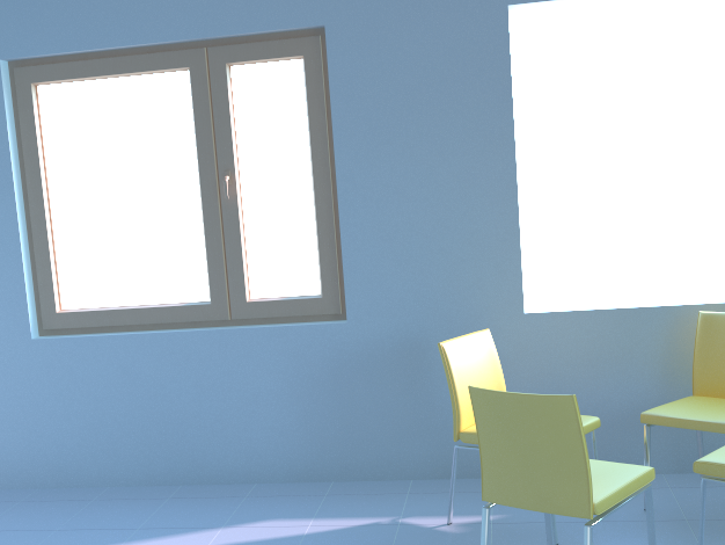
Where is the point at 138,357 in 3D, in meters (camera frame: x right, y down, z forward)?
(-1.02, 0.39, 4.61)

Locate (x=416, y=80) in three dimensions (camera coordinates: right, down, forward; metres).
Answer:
(0.22, -0.80, 4.32)

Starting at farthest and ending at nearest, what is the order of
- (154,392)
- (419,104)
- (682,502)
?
1. (154,392)
2. (419,104)
3. (682,502)

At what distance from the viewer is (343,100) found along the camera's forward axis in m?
4.37

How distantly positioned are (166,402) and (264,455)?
508 millimetres

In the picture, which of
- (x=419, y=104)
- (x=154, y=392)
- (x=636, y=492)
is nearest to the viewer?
(x=636, y=492)

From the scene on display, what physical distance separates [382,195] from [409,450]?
1.12m

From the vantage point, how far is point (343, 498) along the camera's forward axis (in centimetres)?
431

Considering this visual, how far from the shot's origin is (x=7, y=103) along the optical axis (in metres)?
4.60

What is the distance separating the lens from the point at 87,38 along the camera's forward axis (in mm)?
4492

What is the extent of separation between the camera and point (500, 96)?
14.1 feet

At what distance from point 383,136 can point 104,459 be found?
1.96m

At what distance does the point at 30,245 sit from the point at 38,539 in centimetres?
140

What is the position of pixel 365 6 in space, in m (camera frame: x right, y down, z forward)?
(0.01, -1.10, 4.32)

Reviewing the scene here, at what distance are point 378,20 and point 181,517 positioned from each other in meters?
2.22

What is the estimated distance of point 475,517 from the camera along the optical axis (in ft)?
13.0

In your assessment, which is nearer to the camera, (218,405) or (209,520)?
(209,520)

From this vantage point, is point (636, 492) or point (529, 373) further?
point (529, 373)

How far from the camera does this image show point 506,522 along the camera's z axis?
388 cm

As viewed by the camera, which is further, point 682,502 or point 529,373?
point 529,373

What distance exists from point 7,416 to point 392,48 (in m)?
2.44

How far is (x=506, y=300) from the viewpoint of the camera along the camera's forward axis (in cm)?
437

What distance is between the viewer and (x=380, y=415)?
14.7 ft
